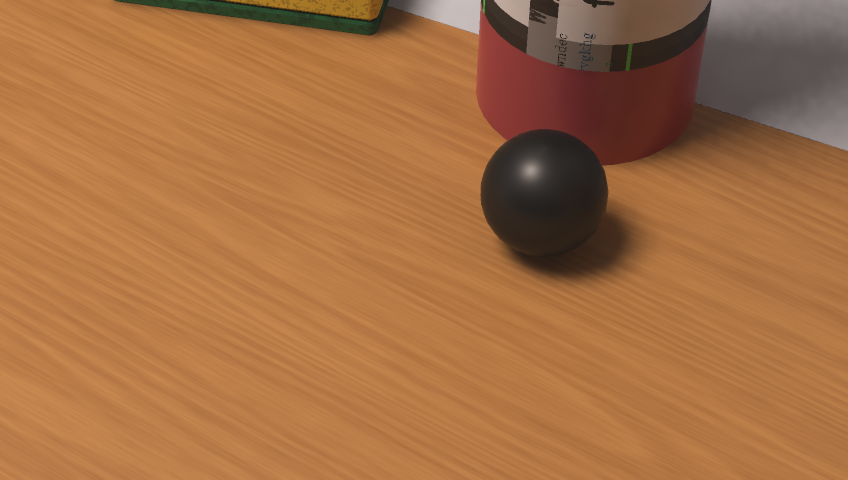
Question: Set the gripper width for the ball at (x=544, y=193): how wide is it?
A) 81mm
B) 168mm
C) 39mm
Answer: C

